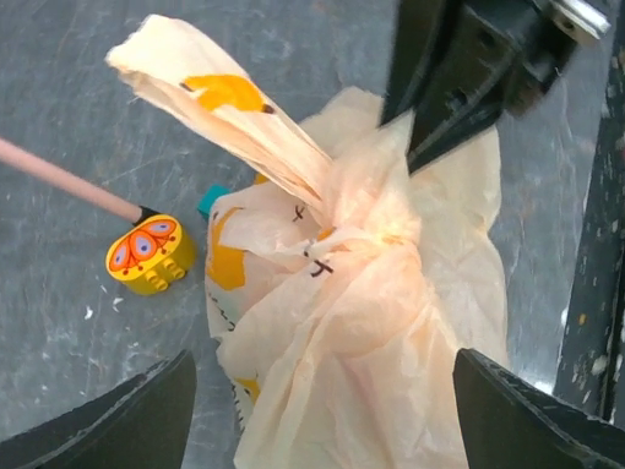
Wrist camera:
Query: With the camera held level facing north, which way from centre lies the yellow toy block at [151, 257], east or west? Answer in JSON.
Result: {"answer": "west"}
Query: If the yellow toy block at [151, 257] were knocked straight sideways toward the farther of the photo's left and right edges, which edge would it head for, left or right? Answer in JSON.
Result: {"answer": "right"}
